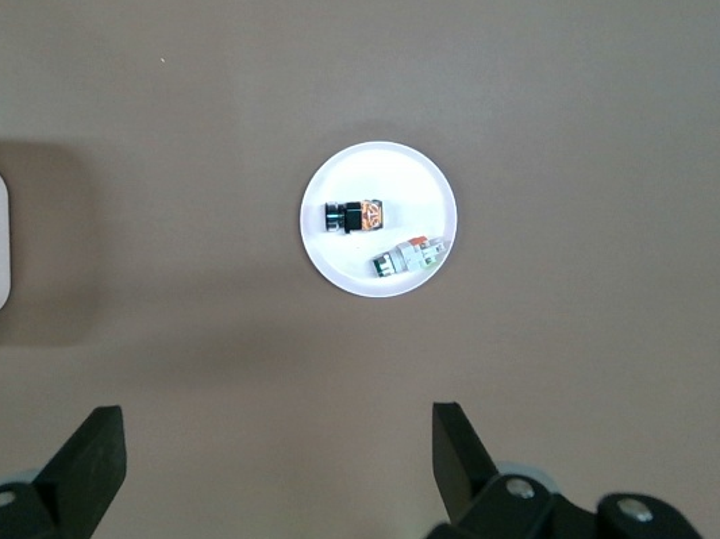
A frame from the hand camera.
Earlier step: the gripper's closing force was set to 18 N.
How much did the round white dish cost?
Can't tell from the photo.
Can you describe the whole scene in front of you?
A plain greyish-brown surface fills the view, with a round white dish near the middle holding a black part with a copper-coloured section and a clear and grey part with a bit of orange. The edge of another white object shows at the far left, with a shadow around it. Two black gripper fingers reach in from the bottom.
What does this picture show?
It shows a round white dish holding two small parts on a plain greyish-brown surface, with black gripper fingers at the bottom edge.
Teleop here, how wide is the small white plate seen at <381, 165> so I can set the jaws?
18.6 cm
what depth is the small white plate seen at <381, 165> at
62.4 cm
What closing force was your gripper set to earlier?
It was set to 18 N.
